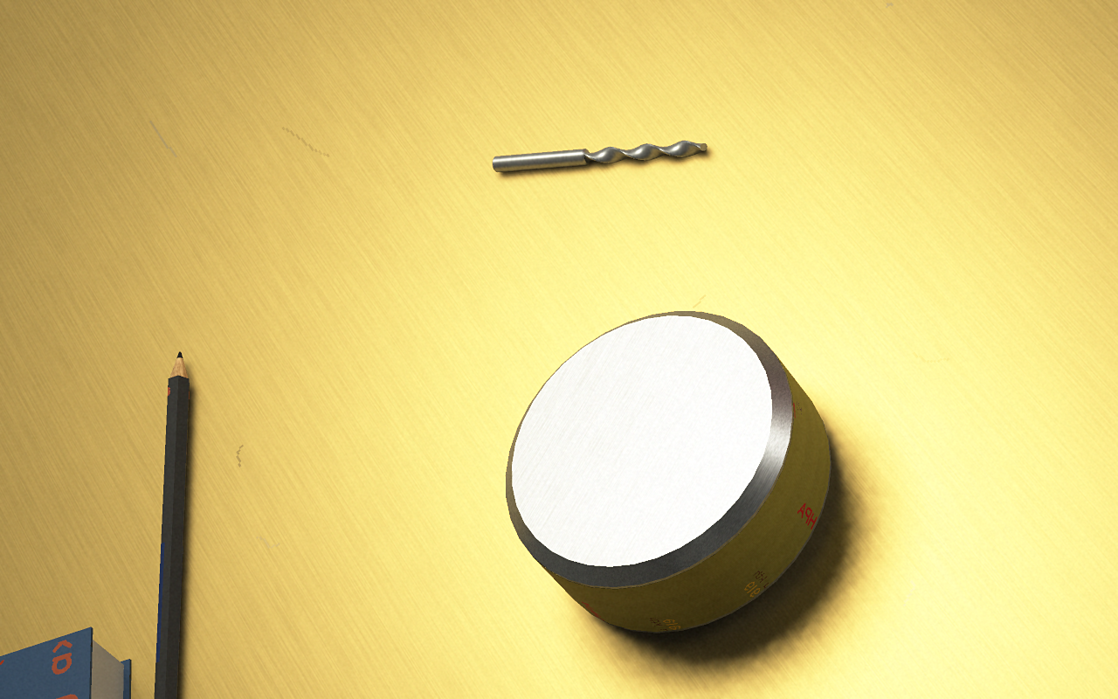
How far is pixel [412, 88] from where the picture was taken in inches? Number only.
41.9
From the camera, how far is the can at [668, 472] in inches? Number only.
35.1
Please verify whether the lens is less than 30 inches from pixel [662, 355]. Yes or no?
no
What distance separates pixel [542, 547] from the camera in inches? Number only.
35.4
